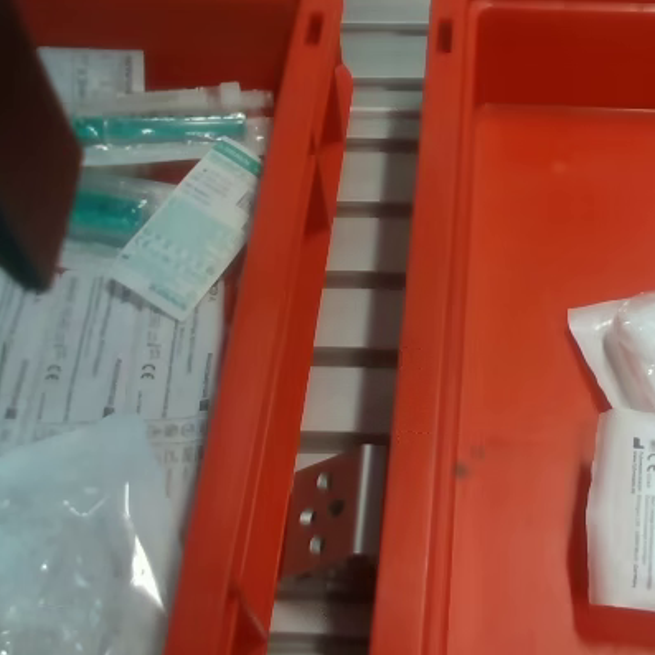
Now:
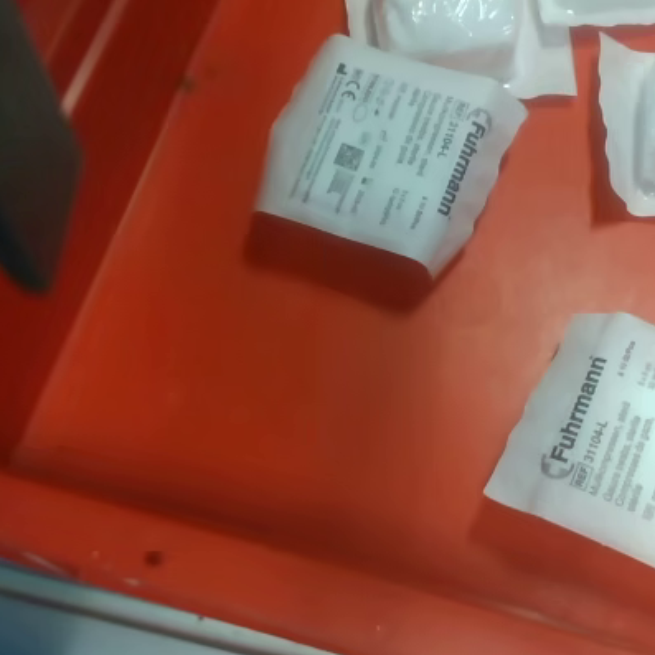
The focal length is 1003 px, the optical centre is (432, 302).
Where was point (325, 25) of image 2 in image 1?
[568, 384]
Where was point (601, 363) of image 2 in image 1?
out of view
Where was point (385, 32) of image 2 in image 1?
[650, 391]
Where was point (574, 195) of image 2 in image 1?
out of view
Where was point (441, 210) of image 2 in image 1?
out of view
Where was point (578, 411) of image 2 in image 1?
out of view
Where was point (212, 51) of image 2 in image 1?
[472, 431]
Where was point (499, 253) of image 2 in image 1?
out of view
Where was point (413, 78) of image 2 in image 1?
out of view
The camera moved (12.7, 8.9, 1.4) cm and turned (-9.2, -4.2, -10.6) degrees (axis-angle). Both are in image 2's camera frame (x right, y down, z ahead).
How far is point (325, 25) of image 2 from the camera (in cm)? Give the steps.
Same point in image 1: (568, 384)
Lens distortion: small
Corrected for the turn = (568, 384) rotated by (9.2, 4.2, 10.6) degrees = (640, 254)
Parallax in x = 640 − 325 = 315 px
Pixels from centre = 640 − 432 = 208 px
Depth = (focal length × move right − pixels from centre × move ahead) / parallax = (1003 × 12.7 − 208 × 1.4) / 315 = (12738.1 − 291.2) / 315 = 12446.9 / 315 = 39.5 cm
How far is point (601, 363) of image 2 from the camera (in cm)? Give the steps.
Same point in image 1: out of view, so can't triangulate
Depth ≈ 31.3 cm
